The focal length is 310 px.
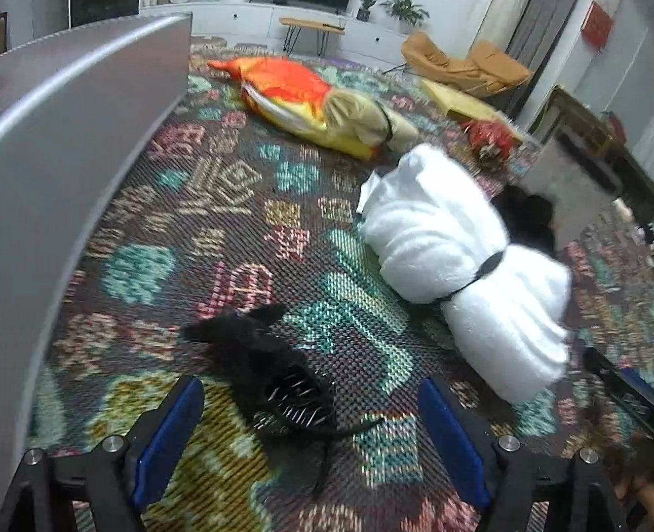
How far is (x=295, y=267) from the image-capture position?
0.208 meters

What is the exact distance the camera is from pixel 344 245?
0.231m

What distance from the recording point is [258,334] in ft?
0.490

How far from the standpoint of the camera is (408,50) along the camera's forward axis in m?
1.766

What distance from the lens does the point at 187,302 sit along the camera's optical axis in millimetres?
172

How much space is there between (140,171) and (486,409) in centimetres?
32.9

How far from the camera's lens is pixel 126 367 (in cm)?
13.8

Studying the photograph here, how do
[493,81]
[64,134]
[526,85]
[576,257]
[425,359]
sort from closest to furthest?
[64,134] < [425,359] < [576,257] < [493,81] < [526,85]

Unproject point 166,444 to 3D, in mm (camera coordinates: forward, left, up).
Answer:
(70, 45, -50)

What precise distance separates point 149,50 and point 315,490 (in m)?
0.333

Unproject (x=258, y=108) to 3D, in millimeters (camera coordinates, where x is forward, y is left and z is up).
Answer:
(298, 69, 168)

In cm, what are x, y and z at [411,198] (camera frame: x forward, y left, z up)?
(17.5, -4.9, 4.0)

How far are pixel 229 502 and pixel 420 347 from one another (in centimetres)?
14.8

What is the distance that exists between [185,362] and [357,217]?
0.170 metres

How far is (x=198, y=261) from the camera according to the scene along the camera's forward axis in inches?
7.51

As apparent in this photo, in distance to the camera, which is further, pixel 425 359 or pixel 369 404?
pixel 425 359

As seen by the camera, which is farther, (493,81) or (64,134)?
(493,81)

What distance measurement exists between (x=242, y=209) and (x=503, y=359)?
202 mm

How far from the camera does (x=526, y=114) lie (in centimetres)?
220.4

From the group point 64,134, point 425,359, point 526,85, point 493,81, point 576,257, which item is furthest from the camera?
point 526,85

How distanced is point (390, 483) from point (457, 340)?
0.092 m

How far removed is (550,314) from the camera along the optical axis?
153 millimetres
